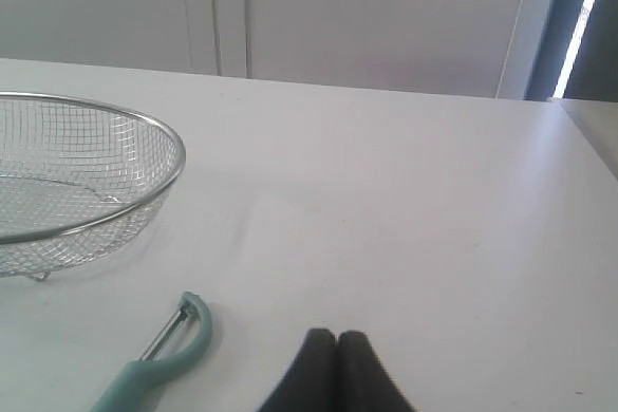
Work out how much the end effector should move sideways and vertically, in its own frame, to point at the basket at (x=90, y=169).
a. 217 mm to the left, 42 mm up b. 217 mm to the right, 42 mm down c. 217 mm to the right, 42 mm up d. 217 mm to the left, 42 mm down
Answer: d.
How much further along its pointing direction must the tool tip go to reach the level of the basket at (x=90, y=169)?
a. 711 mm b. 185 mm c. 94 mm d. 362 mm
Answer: d.
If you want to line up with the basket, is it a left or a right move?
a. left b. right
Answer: a.
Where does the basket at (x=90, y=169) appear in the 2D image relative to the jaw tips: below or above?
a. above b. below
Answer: a.
